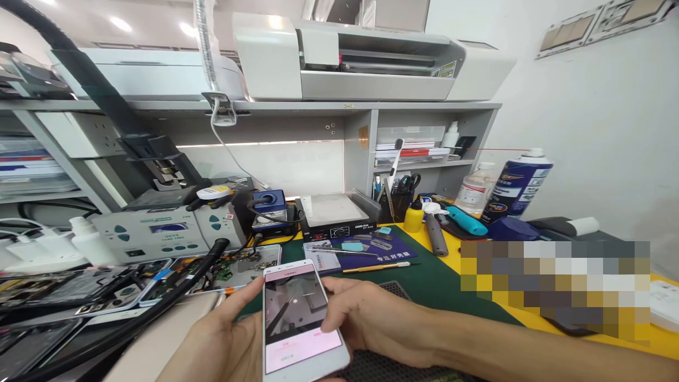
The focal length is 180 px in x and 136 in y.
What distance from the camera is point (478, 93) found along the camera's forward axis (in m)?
0.41

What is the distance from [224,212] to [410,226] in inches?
14.81

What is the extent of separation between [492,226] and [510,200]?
8.7 centimetres

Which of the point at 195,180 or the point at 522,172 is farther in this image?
the point at 522,172

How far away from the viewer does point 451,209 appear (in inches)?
17.77

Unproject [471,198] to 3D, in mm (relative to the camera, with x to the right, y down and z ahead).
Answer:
(341, 27, 472)

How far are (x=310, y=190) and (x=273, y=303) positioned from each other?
42.9 centimetres

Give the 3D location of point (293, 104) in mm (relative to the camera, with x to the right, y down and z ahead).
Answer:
(-83, -207, 320)

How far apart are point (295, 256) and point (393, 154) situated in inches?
13.77

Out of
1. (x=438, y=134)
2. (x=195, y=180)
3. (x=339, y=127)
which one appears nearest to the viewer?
(x=195, y=180)

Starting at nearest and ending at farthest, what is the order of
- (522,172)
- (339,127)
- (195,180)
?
(195,180)
(522,172)
(339,127)

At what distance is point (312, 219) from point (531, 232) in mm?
411

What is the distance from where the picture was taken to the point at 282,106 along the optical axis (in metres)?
0.32

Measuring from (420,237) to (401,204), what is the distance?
10.2cm

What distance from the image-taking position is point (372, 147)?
39.3 cm

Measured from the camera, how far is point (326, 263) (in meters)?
0.30

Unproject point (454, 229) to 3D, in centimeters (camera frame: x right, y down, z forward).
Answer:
(25.6, 11.3, 40.5)

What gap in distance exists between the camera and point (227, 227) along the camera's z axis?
11.97 inches

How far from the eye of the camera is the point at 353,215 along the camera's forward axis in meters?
0.39

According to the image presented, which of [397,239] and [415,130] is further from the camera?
[415,130]

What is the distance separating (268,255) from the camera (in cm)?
33.3

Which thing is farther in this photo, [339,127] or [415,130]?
[339,127]

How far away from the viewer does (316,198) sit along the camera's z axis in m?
0.49
